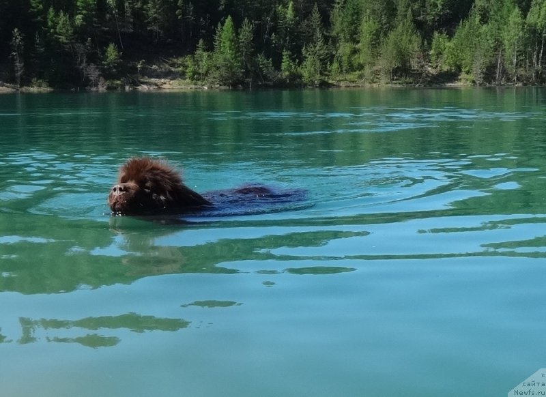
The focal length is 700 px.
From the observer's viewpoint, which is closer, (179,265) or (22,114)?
(179,265)

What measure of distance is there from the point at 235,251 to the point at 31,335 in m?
2.76

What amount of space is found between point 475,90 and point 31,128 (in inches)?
2268

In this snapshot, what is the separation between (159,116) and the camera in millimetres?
32719

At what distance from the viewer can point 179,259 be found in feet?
22.5

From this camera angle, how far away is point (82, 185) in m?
12.2

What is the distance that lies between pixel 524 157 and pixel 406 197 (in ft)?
18.5

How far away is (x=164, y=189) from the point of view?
930 cm

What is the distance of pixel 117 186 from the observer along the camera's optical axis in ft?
29.8

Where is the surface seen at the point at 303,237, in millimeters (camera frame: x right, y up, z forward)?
(342, -434, 7855)

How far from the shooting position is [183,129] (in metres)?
24.9

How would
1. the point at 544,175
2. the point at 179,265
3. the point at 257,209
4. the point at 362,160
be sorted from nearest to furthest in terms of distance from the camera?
the point at 179,265
the point at 257,209
the point at 544,175
the point at 362,160

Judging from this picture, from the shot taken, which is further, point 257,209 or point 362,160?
point 362,160

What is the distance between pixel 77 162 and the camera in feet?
50.1

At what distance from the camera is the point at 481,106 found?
38750mm

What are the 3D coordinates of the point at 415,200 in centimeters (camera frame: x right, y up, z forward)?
(211, -3, 1032)

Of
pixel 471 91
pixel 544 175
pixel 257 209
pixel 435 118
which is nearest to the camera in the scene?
pixel 257 209

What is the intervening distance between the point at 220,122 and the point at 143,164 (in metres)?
19.3

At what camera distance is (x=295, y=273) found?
6.30m

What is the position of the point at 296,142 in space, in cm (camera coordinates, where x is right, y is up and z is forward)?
(67, 158, 1984)

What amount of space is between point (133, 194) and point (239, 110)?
2860 centimetres

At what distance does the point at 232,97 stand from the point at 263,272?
52.2 metres

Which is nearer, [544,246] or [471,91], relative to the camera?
[544,246]
